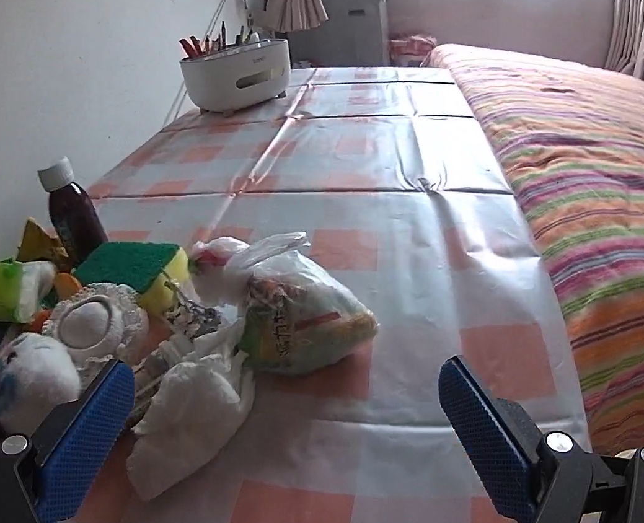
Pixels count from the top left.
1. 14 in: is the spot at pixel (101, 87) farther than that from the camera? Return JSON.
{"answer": true}
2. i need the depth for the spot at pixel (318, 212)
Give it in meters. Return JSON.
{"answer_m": 0.362}
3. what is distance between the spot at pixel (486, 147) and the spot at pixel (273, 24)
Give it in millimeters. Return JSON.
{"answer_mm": 1517}
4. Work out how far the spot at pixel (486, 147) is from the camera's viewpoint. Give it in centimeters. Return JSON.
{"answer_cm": 46.0}
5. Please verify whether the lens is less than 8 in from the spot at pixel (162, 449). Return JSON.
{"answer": true}
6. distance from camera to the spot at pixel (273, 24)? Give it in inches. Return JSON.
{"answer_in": 60.8}
